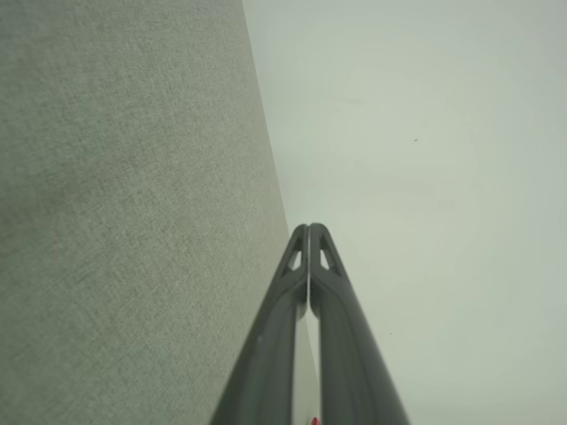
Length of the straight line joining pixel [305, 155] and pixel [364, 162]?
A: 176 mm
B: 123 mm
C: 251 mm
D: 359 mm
B
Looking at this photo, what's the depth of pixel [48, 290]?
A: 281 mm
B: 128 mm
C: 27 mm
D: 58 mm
B
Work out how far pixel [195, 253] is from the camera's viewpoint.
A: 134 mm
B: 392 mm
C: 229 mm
C
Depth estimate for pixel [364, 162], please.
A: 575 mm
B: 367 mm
A
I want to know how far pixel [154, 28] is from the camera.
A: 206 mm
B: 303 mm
A
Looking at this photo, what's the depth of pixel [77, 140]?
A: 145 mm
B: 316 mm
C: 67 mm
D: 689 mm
A
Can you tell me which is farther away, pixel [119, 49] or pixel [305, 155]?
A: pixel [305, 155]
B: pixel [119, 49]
A
